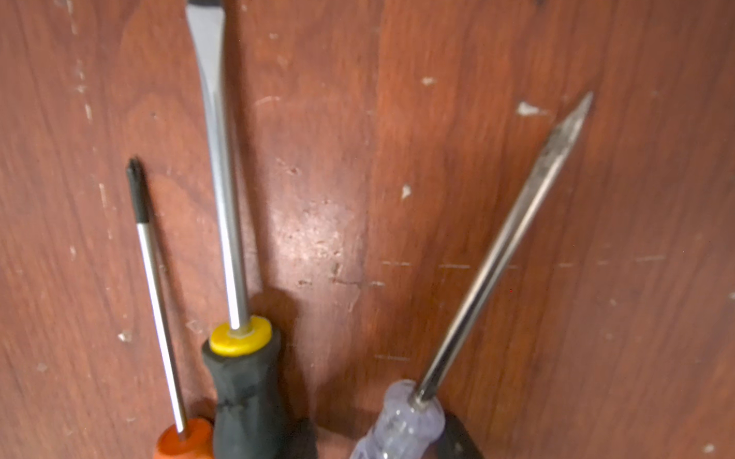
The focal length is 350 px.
Find the depth of the table at [653, 204]. Don't use digits. Seven centimetres.
ok so the surface at [515, 415] and the surface at [40, 398], which one is further away from the camera in this shot The surface at [40, 398].
what is distance between the table at [653, 204] and the surface at [31, 122]
Don't use digits. Fourteen centimetres.
Let me know whether the surface at [244, 455] is farther from the camera than 6.3 centimetres. Yes.
How much is the distance from the surface at [401, 325] to the surface at [244, 455]? Don't use digits. Five centimetres.
What distance separates the surface at [401, 325] from the camera? Don't use digits. Nine centimetres.
